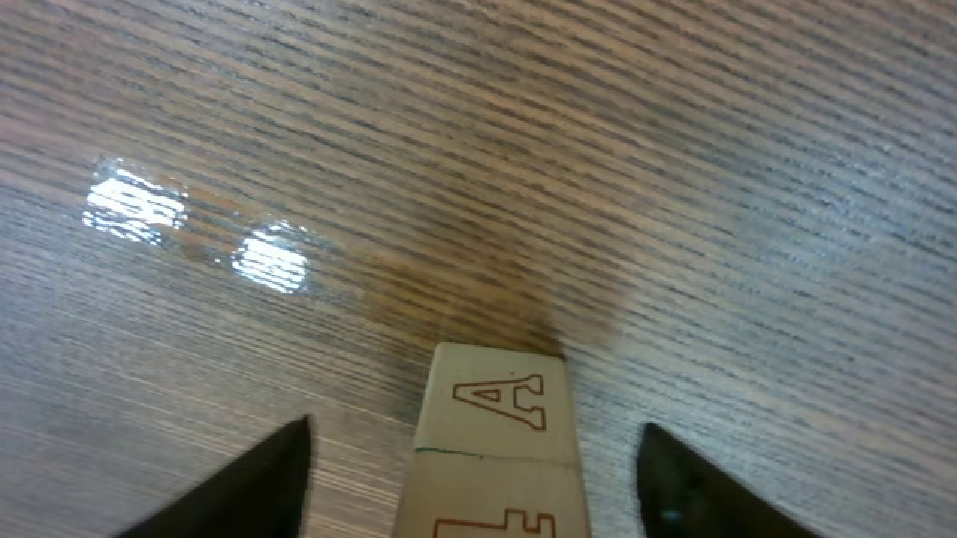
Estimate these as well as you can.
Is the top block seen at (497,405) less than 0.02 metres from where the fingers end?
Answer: yep
